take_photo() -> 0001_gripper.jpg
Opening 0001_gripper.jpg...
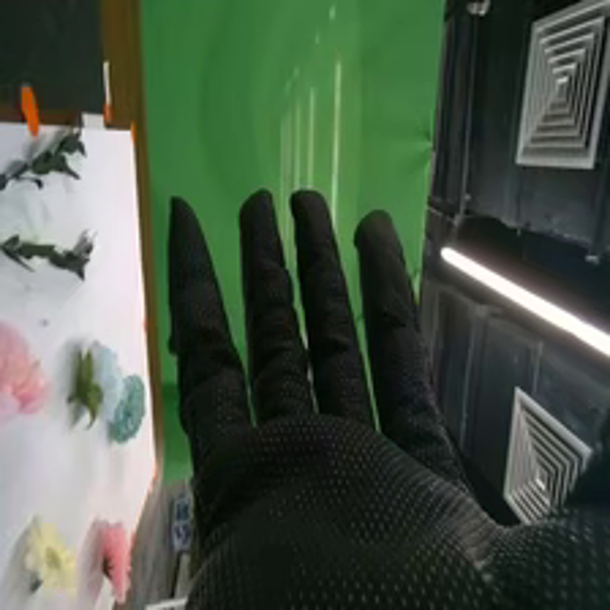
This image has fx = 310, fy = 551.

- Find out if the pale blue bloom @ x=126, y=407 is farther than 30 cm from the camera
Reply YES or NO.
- YES.
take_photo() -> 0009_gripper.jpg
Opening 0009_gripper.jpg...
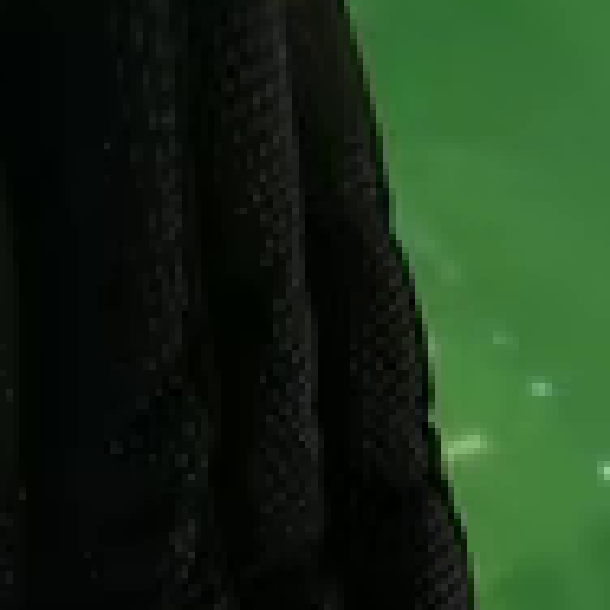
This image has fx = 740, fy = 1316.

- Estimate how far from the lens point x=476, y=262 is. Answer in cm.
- Around 135.9 cm.
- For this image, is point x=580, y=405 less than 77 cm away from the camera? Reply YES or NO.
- NO.
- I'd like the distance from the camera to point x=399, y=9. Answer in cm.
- Around 131.9 cm.
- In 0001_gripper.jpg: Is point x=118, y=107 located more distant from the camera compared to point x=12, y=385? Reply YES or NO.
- YES.
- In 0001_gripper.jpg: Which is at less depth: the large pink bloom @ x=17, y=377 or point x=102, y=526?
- The large pink bloom @ x=17, y=377.
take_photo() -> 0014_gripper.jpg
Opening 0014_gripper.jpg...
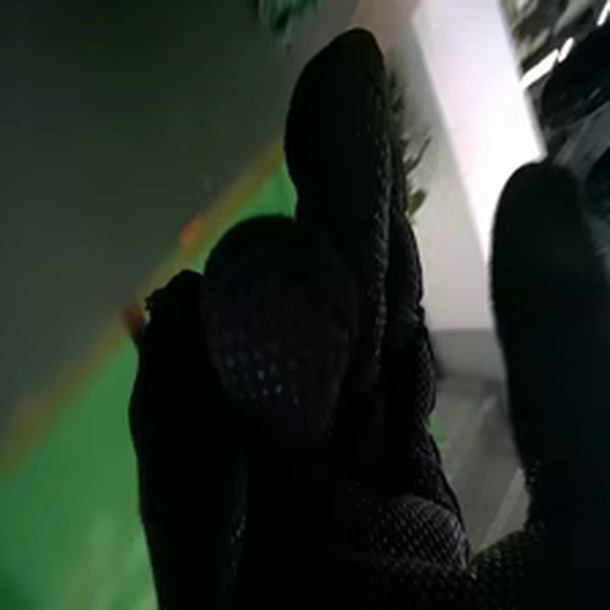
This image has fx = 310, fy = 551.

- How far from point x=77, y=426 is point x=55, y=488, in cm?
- Around 13.8 cm.
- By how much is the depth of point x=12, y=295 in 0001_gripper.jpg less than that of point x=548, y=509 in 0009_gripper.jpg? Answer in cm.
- 118.6 cm.
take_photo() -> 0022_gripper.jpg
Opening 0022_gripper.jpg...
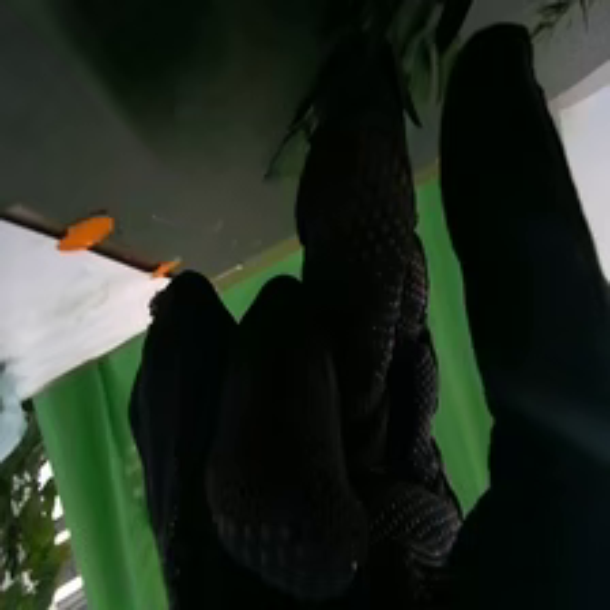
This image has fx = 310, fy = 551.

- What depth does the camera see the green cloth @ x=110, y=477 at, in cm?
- Around 128.6 cm.
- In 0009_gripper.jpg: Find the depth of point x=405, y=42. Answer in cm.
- Around 132.3 cm.
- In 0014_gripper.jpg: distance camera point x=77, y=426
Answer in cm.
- Around 111.9 cm.
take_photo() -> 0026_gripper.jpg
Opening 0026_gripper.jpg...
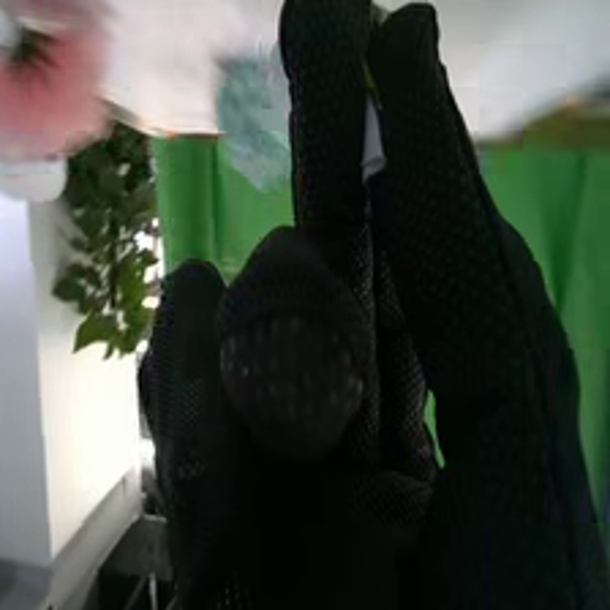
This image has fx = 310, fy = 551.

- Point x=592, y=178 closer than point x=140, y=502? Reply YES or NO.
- YES.
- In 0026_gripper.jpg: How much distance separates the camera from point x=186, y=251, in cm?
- Around 131.0 cm.
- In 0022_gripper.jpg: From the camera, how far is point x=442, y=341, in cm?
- Around 138.4 cm.
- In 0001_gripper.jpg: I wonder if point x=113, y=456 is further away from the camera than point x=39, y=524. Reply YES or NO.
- YES.
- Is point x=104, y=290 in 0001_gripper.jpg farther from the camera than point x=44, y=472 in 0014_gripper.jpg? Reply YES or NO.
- NO.
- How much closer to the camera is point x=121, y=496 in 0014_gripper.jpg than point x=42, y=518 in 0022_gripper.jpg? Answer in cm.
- 125.1 cm.
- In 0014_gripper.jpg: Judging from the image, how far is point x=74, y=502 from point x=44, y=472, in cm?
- Around 11.4 cm.
